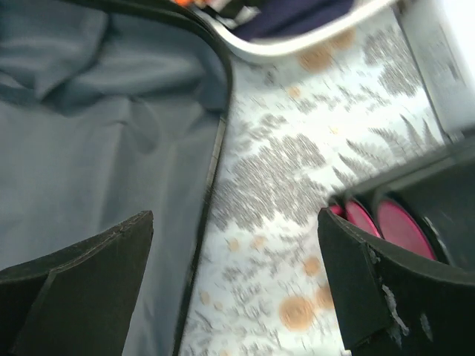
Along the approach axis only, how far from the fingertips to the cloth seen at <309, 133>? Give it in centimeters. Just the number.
18.4
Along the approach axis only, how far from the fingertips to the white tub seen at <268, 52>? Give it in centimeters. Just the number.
18.5
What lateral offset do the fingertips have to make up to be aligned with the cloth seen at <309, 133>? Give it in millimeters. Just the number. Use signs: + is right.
+85
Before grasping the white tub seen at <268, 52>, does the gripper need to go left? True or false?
false
